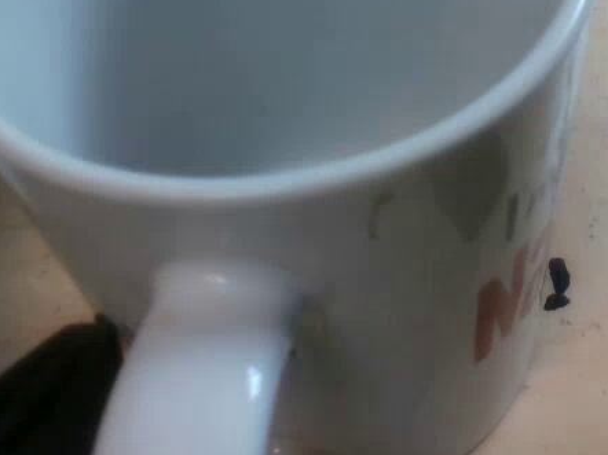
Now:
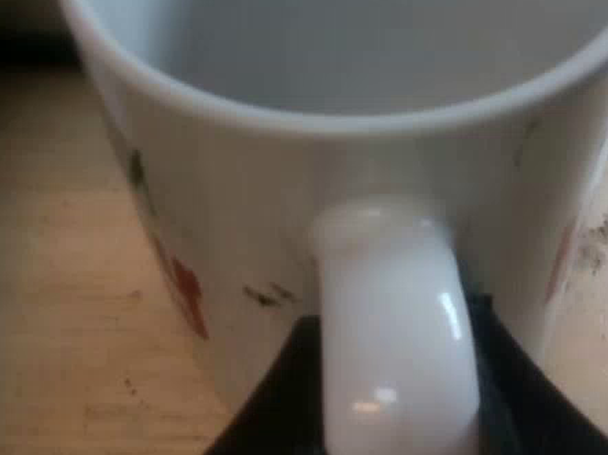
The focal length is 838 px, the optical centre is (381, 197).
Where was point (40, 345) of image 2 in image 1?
hidden
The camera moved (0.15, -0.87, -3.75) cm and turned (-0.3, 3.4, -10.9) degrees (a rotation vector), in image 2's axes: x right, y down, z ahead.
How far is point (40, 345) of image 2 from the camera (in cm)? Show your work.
Match in image 1: hidden, so can't triangulate
Depth ≈ 20.2 cm
